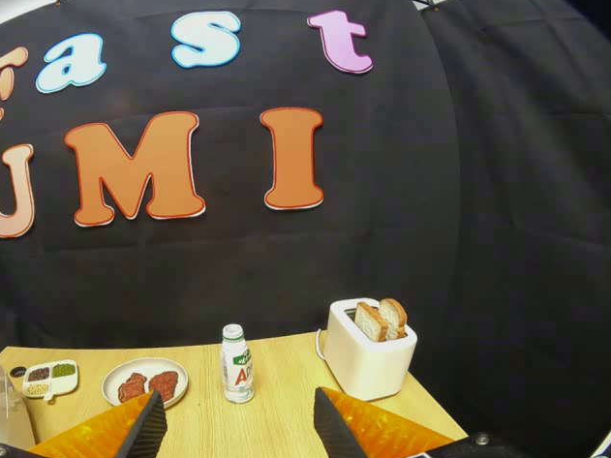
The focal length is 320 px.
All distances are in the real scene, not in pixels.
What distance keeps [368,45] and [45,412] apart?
54.65 inches

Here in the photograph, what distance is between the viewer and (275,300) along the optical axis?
863 mm

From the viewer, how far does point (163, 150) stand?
70.6 cm

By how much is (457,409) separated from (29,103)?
176.2 centimetres

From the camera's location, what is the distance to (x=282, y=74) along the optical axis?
0.748 metres

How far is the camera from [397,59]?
32.30 inches

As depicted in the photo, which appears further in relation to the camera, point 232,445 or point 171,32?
point 171,32

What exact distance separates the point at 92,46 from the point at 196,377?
3.478 feet

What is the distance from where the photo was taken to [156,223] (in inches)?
29.05

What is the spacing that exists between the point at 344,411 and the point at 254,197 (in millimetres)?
720

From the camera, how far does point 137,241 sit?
0.733 metres

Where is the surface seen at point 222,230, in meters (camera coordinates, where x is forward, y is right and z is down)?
(0.787, -0.216, 0.005)

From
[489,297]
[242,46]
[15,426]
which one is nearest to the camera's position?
[15,426]

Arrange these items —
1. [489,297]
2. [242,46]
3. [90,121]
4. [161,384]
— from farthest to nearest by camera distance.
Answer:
[489,297] → [242,46] → [90,121] → [161,384]

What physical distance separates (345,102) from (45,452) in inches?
36.51

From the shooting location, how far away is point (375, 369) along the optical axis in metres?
0.477

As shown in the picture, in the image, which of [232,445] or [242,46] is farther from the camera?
[242,46]

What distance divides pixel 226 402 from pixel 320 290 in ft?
1.542

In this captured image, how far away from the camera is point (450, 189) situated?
939mm

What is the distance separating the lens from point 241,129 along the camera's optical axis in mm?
751

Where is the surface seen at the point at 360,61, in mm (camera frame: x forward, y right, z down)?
(796, 198, -567)

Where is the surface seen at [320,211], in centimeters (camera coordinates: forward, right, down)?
(84.6, 4.3, -5.4)

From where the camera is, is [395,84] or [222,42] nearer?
[222,42]
